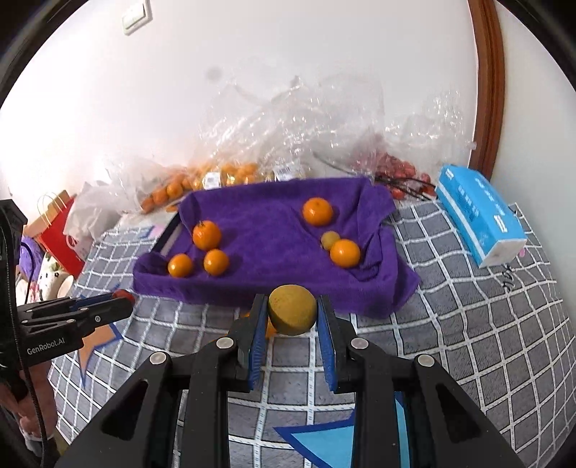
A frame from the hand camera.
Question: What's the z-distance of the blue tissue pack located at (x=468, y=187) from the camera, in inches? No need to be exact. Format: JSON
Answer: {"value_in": 9}

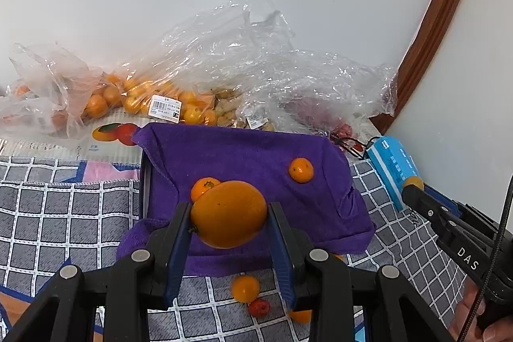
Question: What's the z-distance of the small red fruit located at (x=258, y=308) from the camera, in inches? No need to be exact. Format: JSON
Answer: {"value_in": 9}

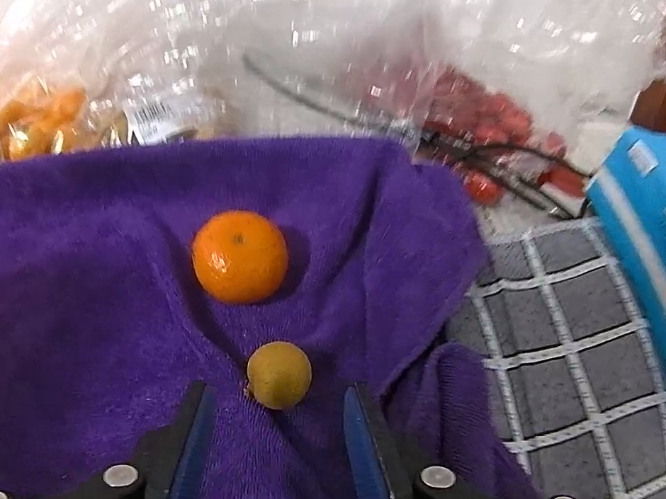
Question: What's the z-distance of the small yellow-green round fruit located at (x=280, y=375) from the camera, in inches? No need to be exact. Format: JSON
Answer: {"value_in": 6}

